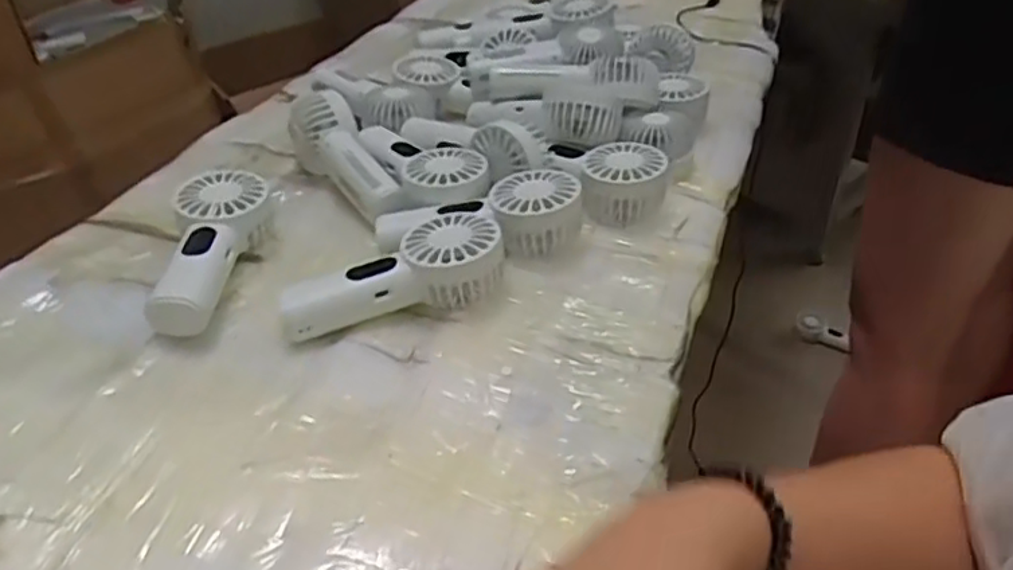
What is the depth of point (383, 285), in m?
0.441
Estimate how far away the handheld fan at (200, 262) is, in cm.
48.6
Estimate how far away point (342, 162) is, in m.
0.544
